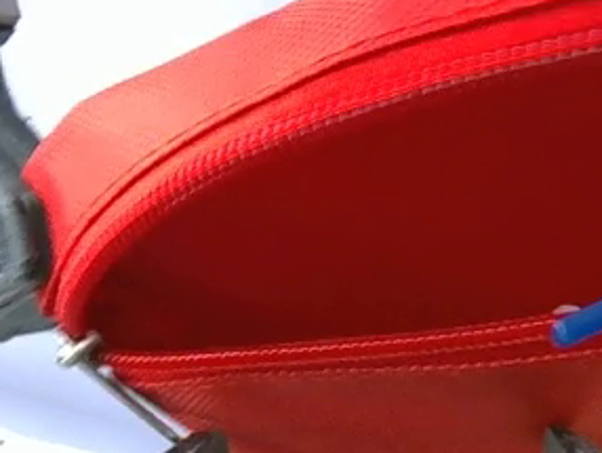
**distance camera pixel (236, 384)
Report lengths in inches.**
5.1

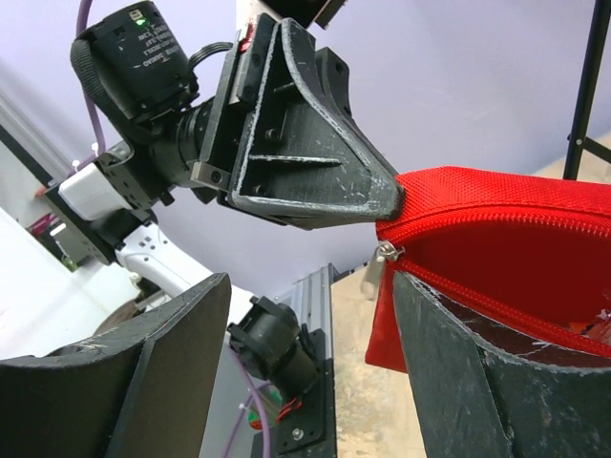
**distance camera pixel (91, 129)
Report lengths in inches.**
26.6

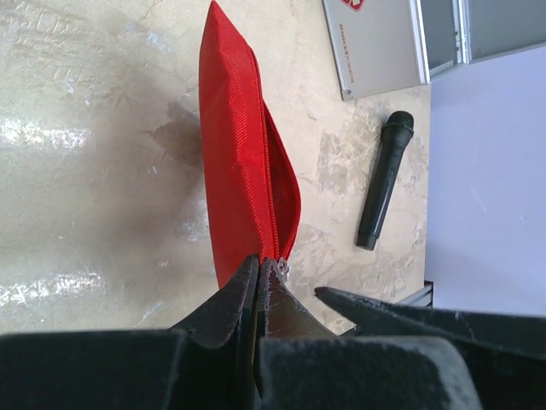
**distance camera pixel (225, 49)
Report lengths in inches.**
7.7

